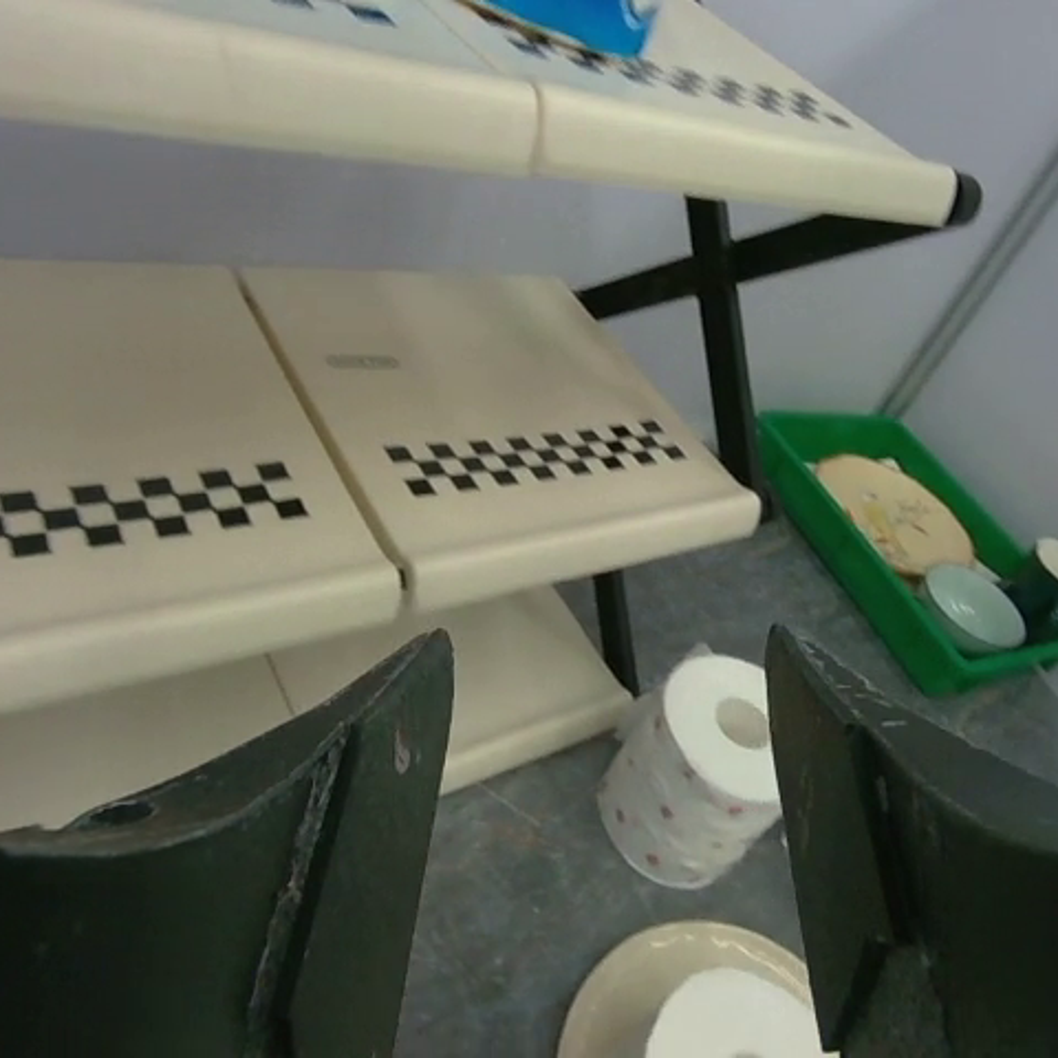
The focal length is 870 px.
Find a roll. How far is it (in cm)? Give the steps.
Pixel: (688, 794)
Edge pixels: (635, 723), (772, 823)
Apparent span = √((772 - 635)² + (823 - 723)²) = 170 px
Real span ≈ 10.5 cm
Depth = focal length · real span / apparent span = 870 · 10.5 / 170 = 53.7 cm
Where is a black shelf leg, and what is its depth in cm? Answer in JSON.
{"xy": [611, 600], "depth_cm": 64.5}
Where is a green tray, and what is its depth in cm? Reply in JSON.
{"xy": [796, 439], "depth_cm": 101.8}
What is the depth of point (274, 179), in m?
0.626
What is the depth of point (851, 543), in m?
0.874
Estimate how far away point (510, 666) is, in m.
0.625
